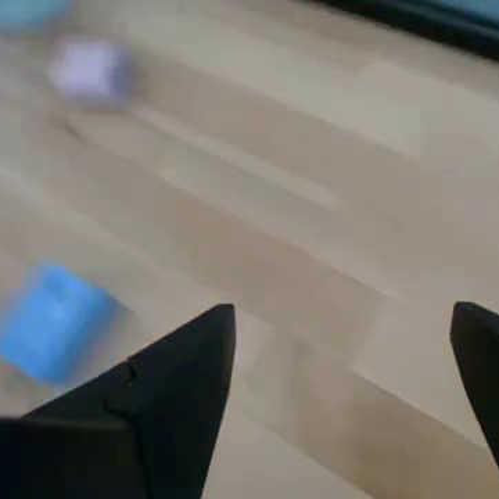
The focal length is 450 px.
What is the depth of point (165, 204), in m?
0.300
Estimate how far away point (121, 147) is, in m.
0.324
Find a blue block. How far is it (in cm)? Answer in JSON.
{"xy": [46, 327], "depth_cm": 24.3}
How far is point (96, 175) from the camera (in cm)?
31.6
